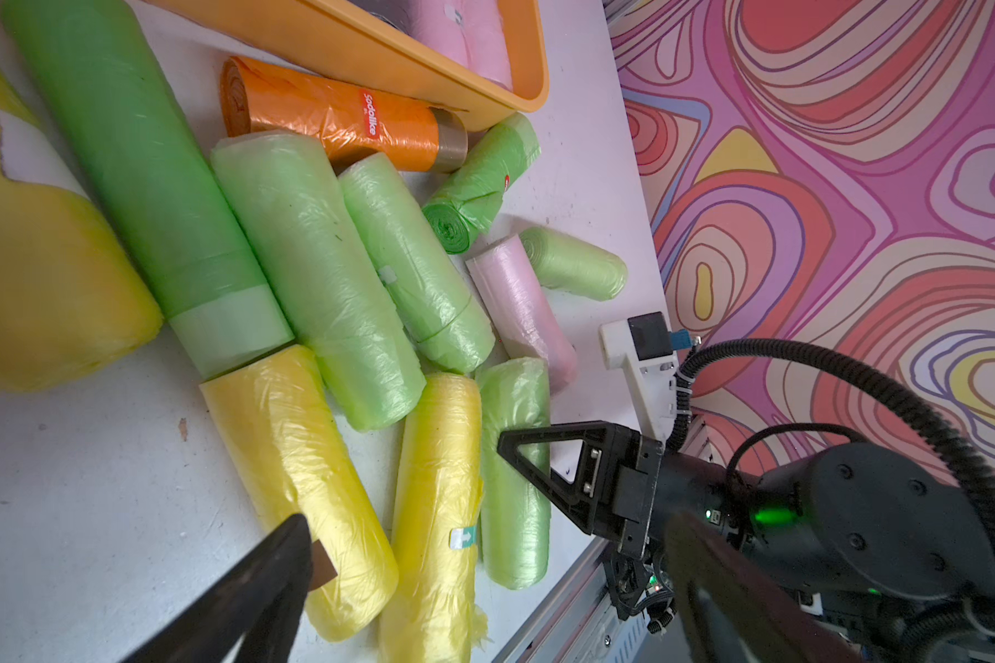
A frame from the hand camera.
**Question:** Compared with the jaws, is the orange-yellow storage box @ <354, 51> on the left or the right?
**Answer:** left

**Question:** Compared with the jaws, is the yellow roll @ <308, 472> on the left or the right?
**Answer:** left

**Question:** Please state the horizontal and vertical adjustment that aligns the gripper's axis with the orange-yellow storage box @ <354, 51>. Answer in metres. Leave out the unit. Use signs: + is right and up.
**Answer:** -0.074, 0.123

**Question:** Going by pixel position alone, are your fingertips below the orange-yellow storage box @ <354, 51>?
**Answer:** yes

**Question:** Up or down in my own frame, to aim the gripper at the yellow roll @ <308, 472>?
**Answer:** down

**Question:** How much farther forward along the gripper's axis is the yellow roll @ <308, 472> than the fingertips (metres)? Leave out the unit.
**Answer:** 0.059

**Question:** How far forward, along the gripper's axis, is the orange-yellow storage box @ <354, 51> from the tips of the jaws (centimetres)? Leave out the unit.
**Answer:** 19.0

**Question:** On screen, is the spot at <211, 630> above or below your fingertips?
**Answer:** below

